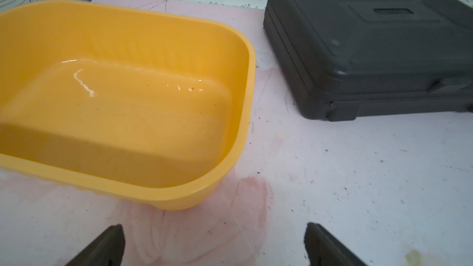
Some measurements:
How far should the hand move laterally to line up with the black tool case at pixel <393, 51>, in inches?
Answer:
right 6.2
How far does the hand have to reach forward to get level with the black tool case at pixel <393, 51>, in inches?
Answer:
4.7
